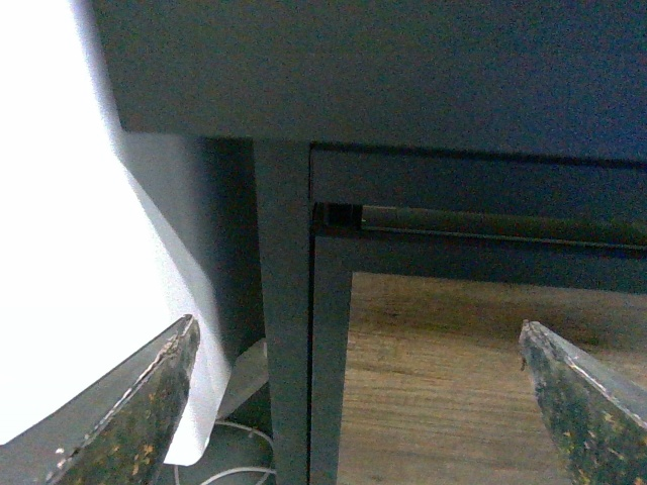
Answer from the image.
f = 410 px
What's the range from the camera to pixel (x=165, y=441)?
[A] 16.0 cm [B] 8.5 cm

[B] 8.5 cm

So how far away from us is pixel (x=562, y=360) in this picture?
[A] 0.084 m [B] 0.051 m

[A] 0.084 m

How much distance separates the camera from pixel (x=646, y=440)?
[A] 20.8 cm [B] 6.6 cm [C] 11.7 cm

[B] 6.6 cm

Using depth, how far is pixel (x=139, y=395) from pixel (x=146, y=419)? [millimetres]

7 mm

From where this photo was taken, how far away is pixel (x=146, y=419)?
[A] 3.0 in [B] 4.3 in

[A] 3.0 in

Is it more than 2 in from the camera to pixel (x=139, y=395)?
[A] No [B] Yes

[B] Yes

